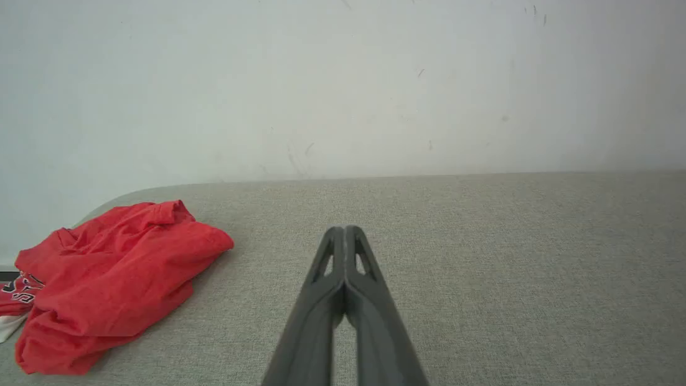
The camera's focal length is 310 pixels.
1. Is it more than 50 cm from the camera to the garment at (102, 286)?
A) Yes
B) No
B)
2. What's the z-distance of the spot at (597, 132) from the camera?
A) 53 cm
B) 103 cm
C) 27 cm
A)
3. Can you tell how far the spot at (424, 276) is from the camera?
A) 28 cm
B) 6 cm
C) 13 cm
A)
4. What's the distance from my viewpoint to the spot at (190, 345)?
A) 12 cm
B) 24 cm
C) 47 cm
B)
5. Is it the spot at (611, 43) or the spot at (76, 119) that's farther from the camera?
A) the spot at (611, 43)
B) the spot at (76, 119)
B)
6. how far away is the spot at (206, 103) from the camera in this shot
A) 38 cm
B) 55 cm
B)
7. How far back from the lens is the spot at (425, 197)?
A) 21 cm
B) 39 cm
B)
